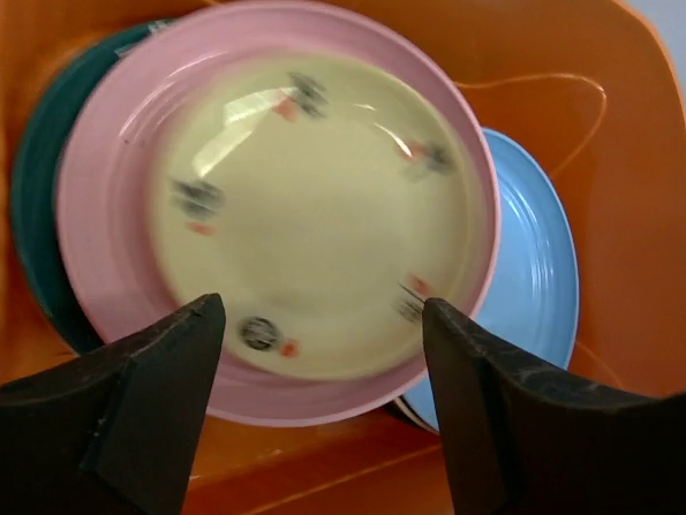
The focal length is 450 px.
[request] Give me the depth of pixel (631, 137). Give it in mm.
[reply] Depth: 313mm.
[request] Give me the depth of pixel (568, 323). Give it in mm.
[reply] Depth: 334mm.
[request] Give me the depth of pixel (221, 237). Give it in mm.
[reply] Depth: 186mm.
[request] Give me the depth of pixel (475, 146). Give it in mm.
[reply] Depth: 217mm.
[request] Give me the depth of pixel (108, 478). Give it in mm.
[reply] Depth: 76mm.
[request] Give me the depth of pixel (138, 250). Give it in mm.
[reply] Depth: 178mm.
